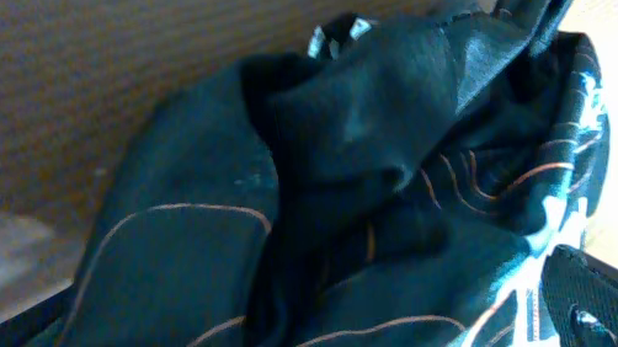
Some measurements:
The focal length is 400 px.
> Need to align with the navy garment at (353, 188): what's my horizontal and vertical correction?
0.1 cm right; 1.7 cm up.
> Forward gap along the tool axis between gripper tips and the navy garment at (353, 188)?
0.8 cm.
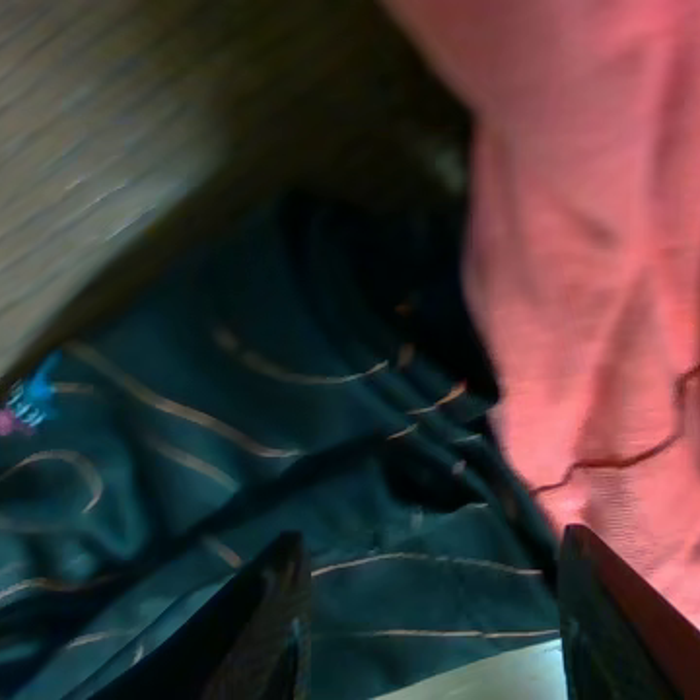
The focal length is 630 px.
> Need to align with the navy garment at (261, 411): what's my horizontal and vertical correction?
3.4 cm left; 0.6 cm up.
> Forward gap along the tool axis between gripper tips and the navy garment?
4.0 cm.
